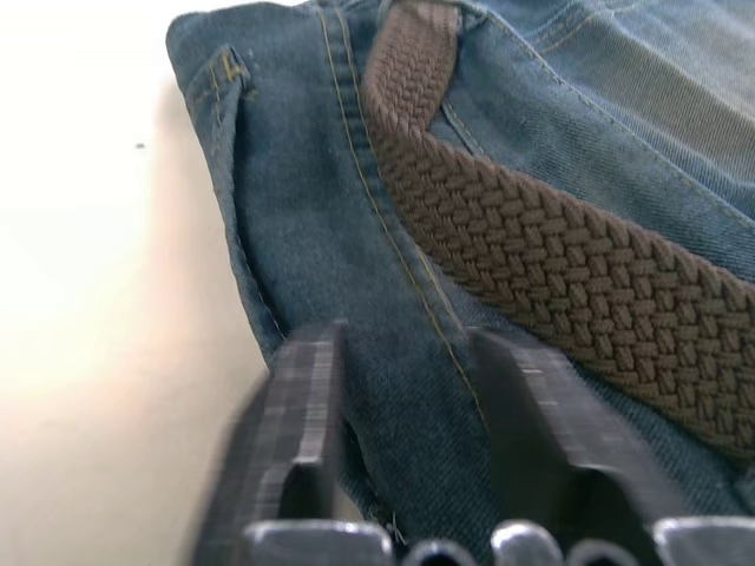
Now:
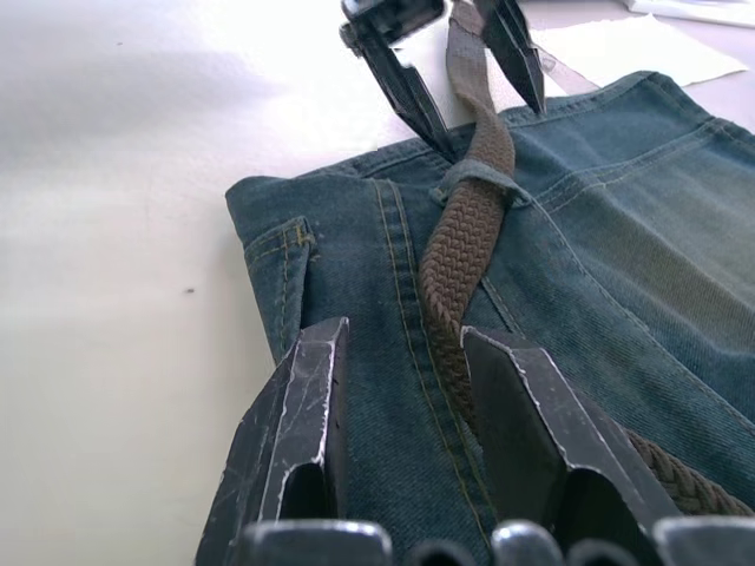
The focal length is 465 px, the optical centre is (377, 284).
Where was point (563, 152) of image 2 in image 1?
out of view
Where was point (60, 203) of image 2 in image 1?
out of view
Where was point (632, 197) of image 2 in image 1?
[645, 28]
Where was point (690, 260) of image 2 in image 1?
[708, 92]
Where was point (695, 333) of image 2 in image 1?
[710, 166]
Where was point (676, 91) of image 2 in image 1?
out of view
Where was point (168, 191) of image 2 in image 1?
[103, 39]
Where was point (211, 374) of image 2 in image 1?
[167, 230]
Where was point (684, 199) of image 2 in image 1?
[706, 29]
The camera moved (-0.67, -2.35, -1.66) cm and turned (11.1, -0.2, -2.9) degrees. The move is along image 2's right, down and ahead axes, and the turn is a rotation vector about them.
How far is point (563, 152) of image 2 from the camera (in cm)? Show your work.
In image 1: out of view, so can't triangulate
Depth by eye ~ 27.3 cm
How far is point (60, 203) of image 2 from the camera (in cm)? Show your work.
In image 1: out of view, so can't triangulate
Depth by eye ~ 20.7 cm
